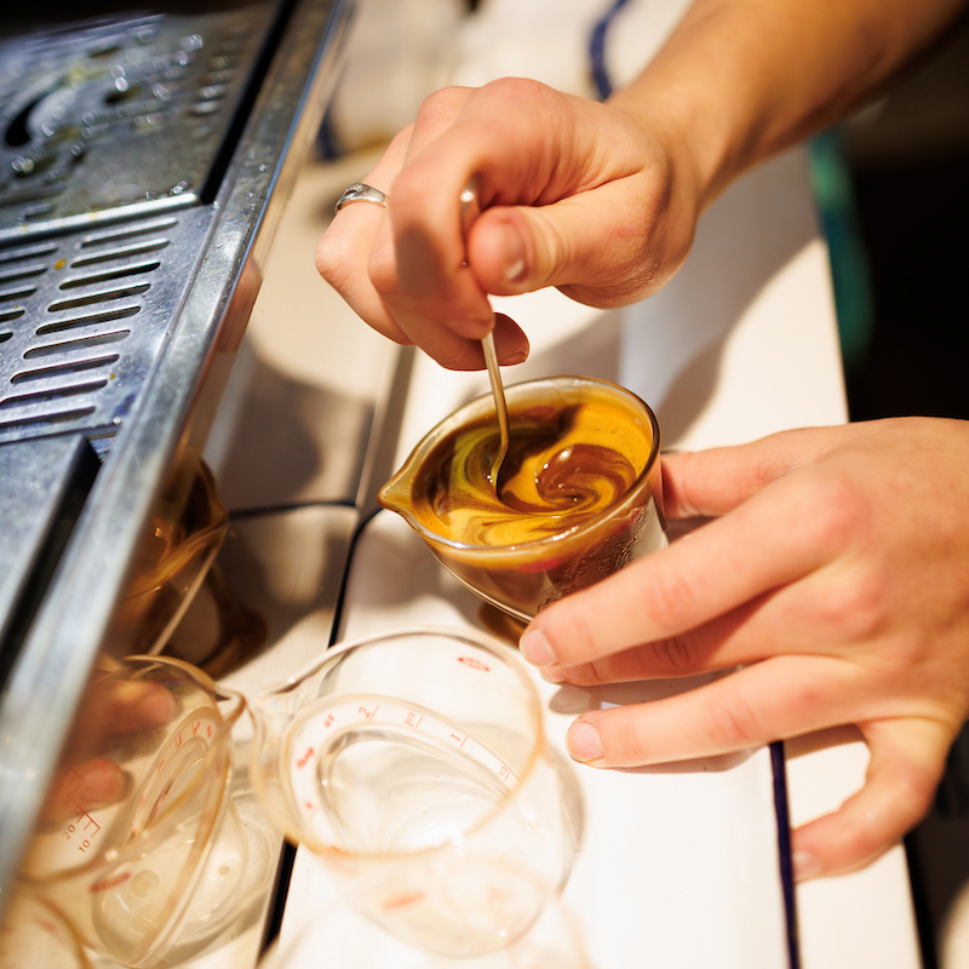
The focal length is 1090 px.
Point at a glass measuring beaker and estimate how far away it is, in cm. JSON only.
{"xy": [423, 784], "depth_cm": 26.9}
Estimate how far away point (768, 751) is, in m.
0.264
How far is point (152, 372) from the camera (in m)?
0.264
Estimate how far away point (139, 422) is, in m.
0.250
